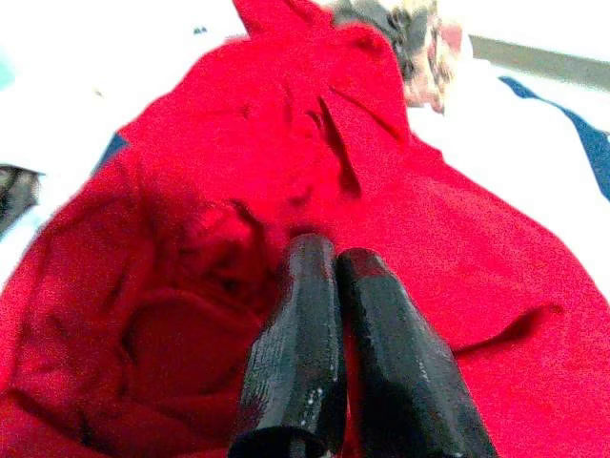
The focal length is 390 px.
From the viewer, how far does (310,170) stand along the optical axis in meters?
0.15

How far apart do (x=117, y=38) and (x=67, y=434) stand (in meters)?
0.22

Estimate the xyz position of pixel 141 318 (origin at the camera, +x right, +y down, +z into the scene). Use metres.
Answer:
(-0.058, 0.033, 0.137)

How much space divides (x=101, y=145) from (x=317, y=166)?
0.11m

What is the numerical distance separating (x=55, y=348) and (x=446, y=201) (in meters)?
0.15

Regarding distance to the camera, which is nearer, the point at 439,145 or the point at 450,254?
the point at 450,254

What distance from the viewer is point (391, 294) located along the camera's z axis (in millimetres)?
71

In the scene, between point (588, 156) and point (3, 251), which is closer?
point (3, 251)

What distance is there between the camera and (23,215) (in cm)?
17.3

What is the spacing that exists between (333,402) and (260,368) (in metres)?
0.01

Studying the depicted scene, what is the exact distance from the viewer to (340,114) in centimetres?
15.9

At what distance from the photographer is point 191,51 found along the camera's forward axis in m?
0.24

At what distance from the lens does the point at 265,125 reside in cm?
16.2

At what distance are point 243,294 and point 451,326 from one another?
0.231ft

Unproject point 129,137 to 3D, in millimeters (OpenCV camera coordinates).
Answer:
(-74, -36, 161)

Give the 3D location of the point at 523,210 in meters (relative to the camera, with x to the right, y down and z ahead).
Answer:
(0.106, -0.007, 0.186)

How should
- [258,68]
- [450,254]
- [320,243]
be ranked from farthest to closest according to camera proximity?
[258,68] → [450,254] → [320,243]

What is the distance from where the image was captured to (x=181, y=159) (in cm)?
15.2

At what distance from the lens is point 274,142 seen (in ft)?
0.52

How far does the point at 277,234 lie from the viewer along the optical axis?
0.14m

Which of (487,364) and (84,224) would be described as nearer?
(487,364)

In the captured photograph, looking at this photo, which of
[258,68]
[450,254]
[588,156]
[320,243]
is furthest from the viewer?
[588,156]

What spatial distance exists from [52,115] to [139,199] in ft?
0.28
